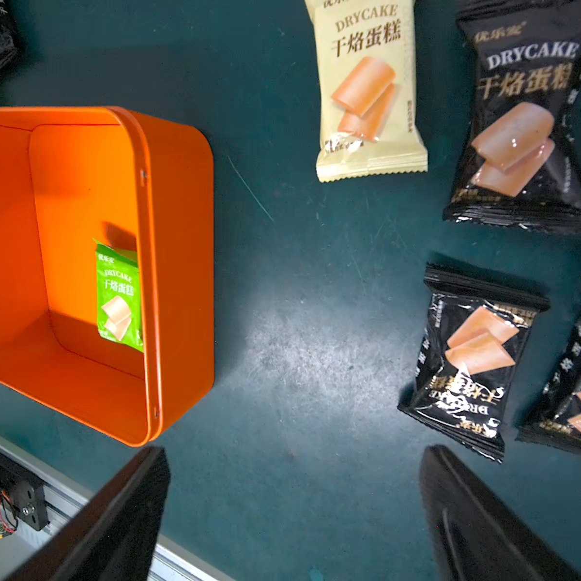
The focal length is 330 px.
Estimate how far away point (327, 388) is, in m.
0.211
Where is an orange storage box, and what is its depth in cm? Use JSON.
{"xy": [58, 178], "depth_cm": 26.9}
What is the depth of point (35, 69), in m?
0.262
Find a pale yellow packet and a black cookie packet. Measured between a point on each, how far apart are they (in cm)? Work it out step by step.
Pale yellow packet: pixel (365, 33), depth ≈ 14.8 cm
Black cookie packet: pixel (481, 315), depth ≈ 15.2 cm
Offset in the image plane ≈ 13.2 cm
Depth offset = 15.2 - 14.8 = 0.4 cm
Straight-line distance = √(offset in the image plane² + depth offset²) = √(13.2² + 0.4²) = 13.2 cm
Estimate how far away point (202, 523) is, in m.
0.291
